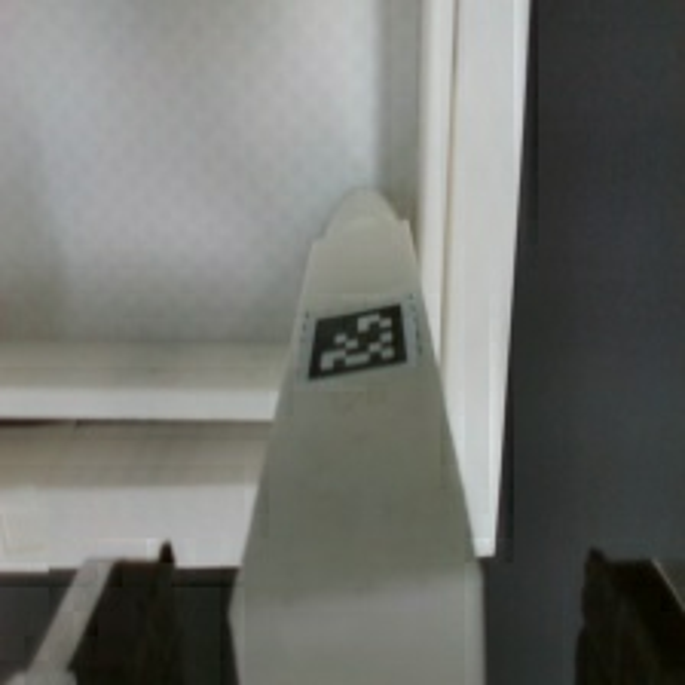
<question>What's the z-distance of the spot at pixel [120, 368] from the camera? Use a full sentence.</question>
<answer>From where the picture was taken, the spot at pixel [120, 368] is about 181 millimetres away.</answer>
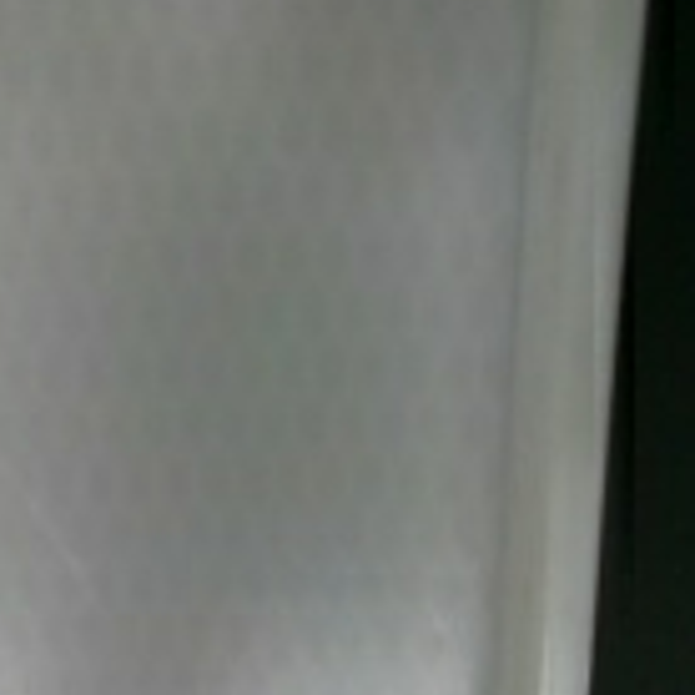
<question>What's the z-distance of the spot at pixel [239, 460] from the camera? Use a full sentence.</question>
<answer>From where the picture was taken, the spot at pixel [239, 460] is about 137 millimetres away.</answer>
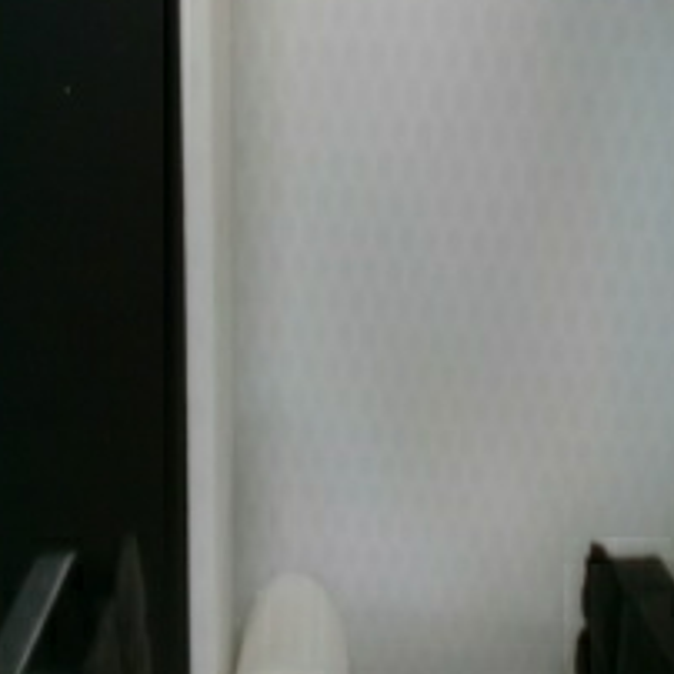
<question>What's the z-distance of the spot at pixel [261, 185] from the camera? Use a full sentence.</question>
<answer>From where the picture was taken, the spot at pixel [261, 185] is about 148 millimetres away.</answer>
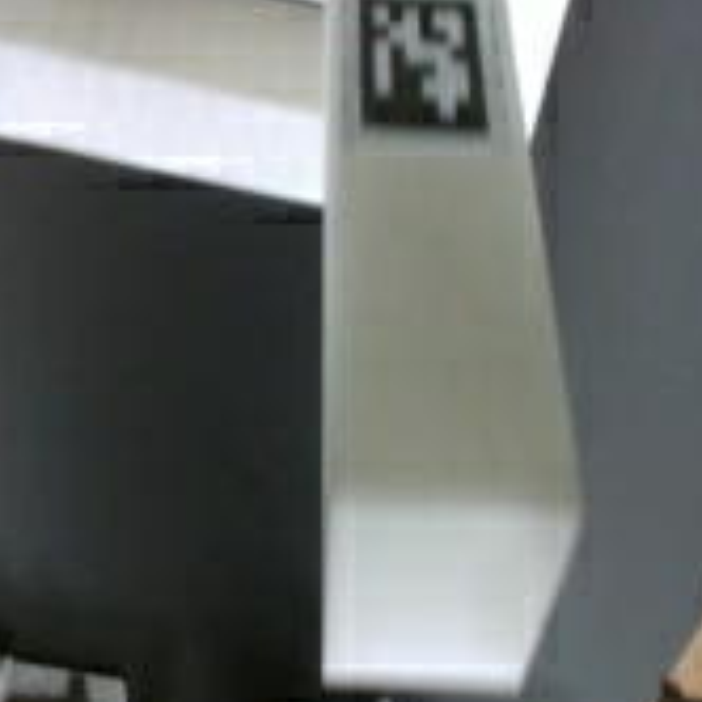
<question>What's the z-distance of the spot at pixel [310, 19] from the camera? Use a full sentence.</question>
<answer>From where the picture was taken, the spot at pixel [310, 19] is about 205 millimetres away.</answer>
